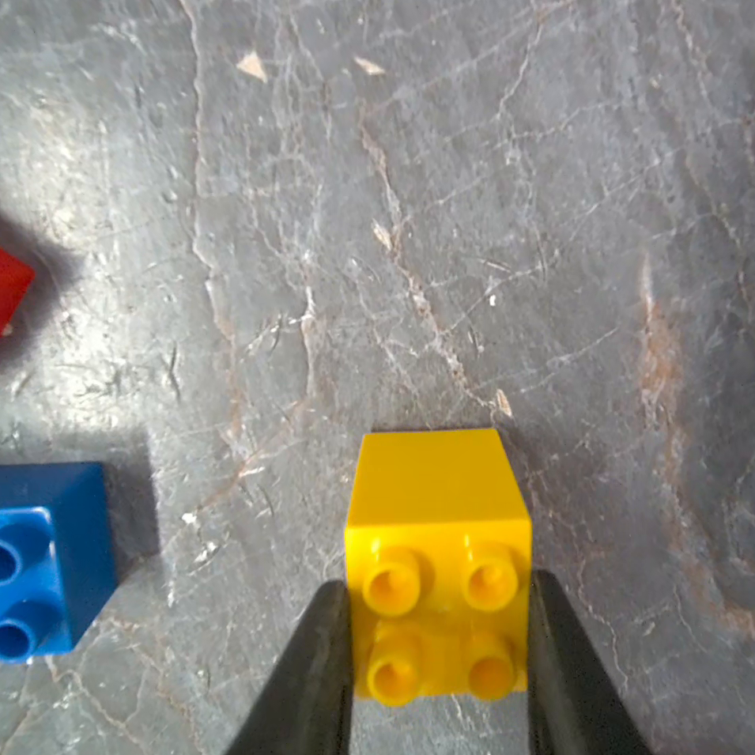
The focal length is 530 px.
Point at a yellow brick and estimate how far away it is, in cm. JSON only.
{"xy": [436, 534], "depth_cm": 8.9}
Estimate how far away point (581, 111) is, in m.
0.117
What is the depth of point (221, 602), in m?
0.132
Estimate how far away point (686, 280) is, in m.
0.126
